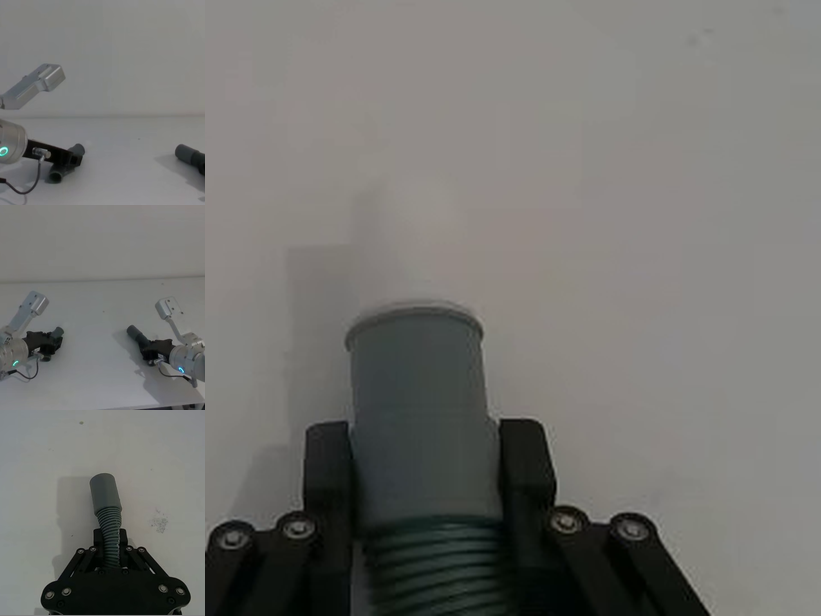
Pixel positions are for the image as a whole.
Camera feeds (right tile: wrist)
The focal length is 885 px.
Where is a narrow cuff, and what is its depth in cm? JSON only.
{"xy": [419, 404], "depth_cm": 15.3}
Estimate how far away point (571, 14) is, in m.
0.218
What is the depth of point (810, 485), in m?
0.168
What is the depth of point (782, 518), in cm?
16.4
